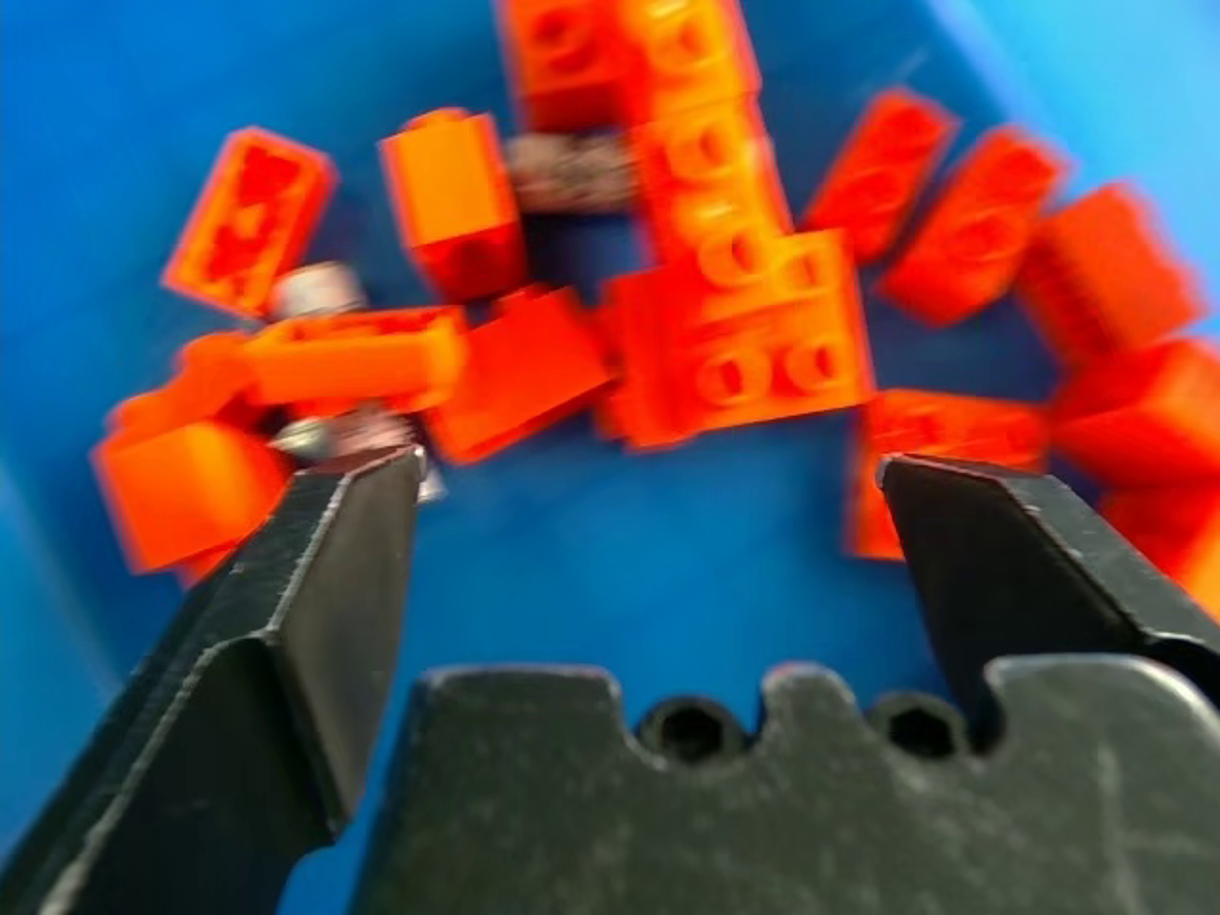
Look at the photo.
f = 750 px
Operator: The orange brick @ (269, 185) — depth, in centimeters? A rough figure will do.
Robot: Approximately 14 cm.
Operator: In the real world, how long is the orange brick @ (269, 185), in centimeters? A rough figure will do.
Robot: Approximately 3 cm.
